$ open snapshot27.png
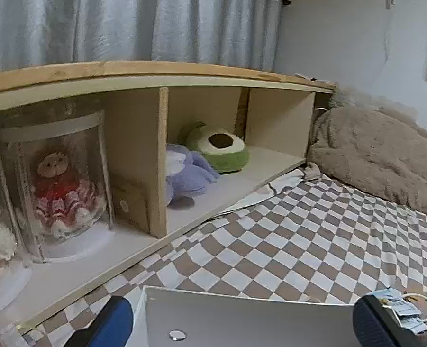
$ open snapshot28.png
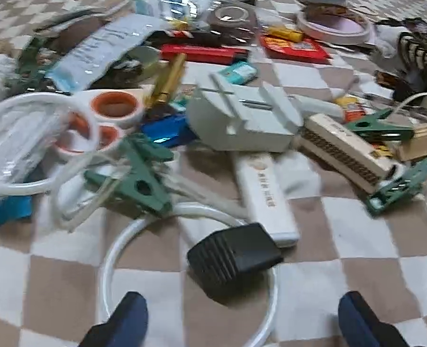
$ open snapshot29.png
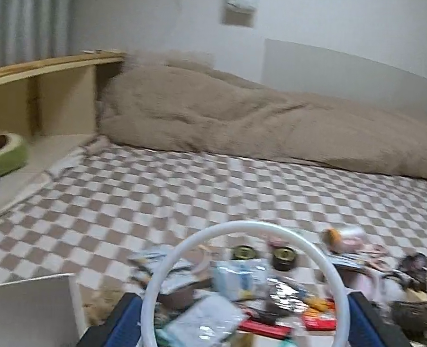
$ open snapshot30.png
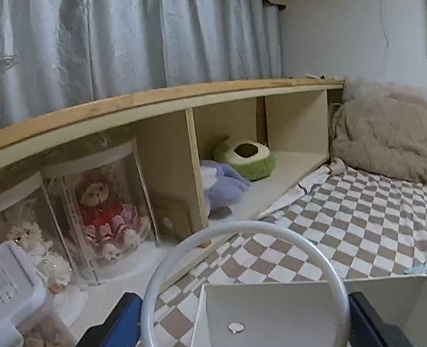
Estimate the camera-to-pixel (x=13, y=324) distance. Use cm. 12.9 cm.
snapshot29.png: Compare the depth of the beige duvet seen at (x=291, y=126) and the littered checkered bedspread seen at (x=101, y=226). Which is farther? Farther: the beige duvet
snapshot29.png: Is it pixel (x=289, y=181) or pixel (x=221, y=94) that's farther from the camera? pixel (x=221, y=94)
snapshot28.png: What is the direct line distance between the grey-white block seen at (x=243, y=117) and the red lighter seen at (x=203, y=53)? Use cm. Best guess: 12.4 cm.
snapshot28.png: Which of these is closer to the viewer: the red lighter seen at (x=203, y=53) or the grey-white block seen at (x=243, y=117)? The grey-white block is closest.
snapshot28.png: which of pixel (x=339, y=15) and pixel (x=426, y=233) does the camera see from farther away Pixel (x=339, y=15) lies farther out.
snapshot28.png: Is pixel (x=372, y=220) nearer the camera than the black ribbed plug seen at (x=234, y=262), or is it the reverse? It looks like the black ribbed plug seen at (x=234, y=262) is nearer.
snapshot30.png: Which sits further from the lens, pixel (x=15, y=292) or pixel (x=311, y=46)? Pixel (x=311, y=46) is the more distant one.
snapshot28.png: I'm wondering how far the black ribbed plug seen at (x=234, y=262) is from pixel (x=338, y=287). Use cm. ~5.6 cm
